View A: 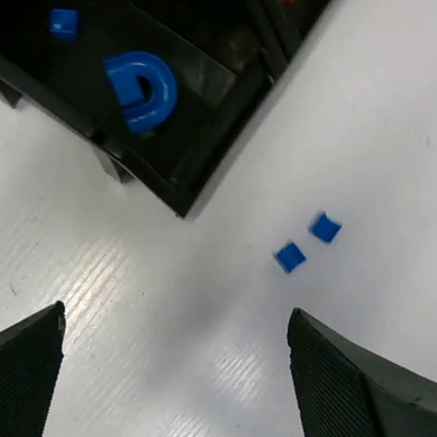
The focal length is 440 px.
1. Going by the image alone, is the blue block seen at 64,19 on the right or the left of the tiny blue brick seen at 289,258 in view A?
left
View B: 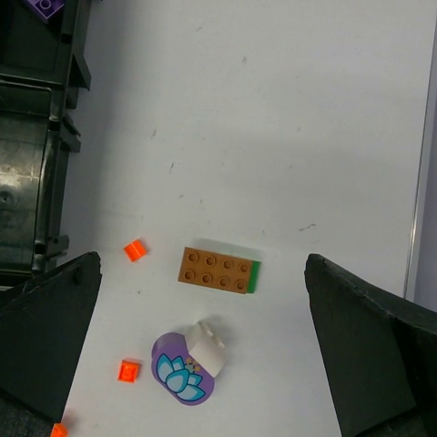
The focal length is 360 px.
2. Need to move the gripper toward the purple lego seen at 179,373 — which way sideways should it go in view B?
left
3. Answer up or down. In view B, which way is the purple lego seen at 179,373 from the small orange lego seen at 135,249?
down
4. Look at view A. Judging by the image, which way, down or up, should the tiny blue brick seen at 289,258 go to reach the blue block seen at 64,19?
up
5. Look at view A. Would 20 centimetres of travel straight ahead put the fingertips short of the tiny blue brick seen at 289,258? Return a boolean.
false
